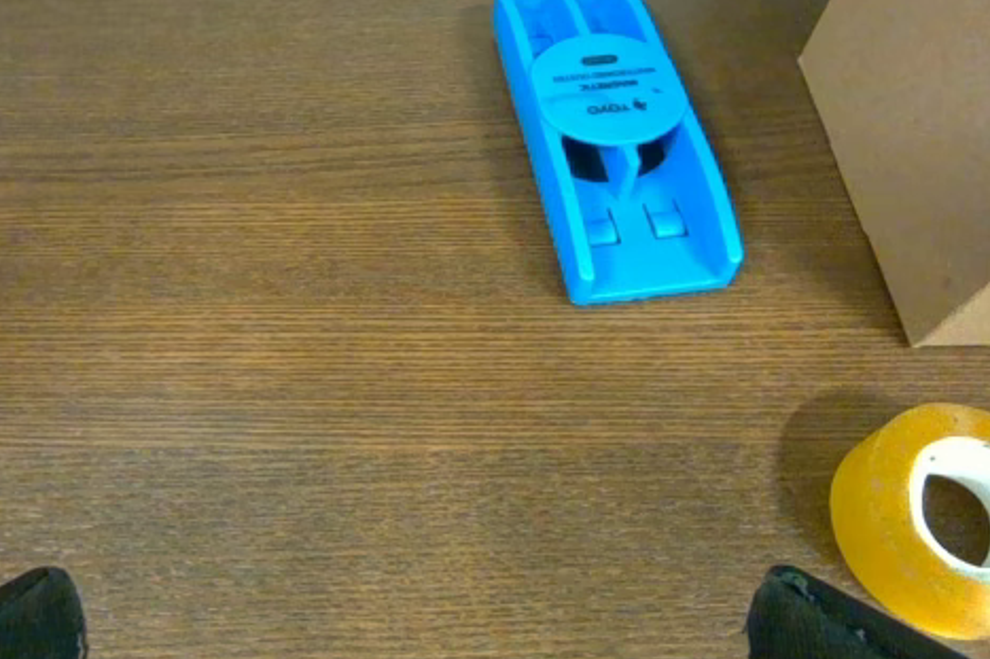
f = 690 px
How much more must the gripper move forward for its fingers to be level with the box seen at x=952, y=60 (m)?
0.14 m in the pointing direction.
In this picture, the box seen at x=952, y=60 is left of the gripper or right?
Hmm, right.
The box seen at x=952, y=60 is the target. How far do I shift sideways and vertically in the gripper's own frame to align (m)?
Shift 0.15 m right and 0.06 m up.
